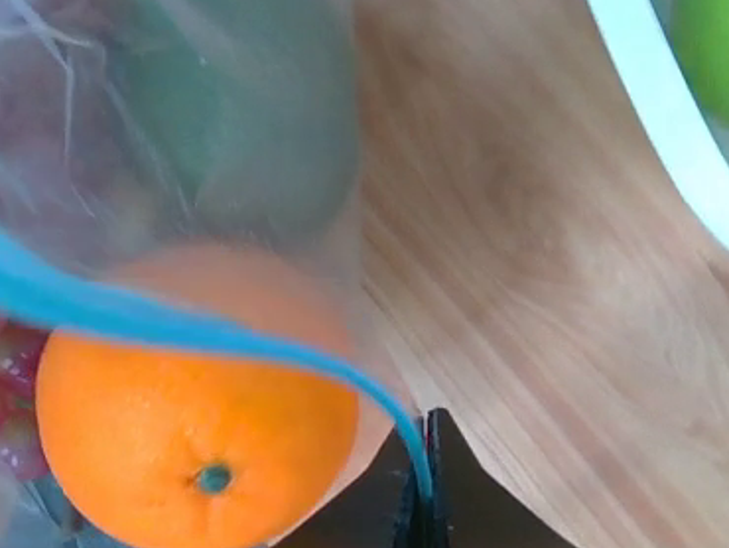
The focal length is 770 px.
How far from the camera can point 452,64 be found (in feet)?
0.864

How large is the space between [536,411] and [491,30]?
0.438 feet

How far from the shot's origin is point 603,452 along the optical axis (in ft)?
0.879

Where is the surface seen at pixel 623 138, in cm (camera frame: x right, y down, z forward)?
(8.7, -4.5, 25.2)

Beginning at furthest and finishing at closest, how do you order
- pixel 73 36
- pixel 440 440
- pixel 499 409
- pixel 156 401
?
pixel 499 409 → pixel 73 36 → pixel 156 401 → pixel 440 440

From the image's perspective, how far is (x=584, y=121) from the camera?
0.836 feet

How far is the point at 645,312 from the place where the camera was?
258 millimetres

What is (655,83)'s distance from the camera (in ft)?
0.550

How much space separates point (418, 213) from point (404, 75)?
47mm

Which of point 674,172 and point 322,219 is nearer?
point 674,172

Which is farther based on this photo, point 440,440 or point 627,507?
point 627,507

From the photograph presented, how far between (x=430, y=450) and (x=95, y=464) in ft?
0.254

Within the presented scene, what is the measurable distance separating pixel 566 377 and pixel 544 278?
37 millimetres

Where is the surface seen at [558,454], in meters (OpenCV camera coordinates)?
(0.071, 0.066, 0.272)

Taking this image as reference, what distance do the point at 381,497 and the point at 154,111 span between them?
0.194 metres

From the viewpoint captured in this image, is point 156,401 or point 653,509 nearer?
point 156,401

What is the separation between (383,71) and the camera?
0.885 feet

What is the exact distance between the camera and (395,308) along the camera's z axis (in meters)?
0.280

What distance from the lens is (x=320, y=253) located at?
0.273m

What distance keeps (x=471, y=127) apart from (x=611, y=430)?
0.390ft

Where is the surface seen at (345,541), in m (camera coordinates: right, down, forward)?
(-0.002, 0.029, 0.081)

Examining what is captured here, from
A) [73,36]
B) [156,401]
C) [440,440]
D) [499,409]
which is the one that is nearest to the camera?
[440,440]

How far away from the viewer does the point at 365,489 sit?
99 mm
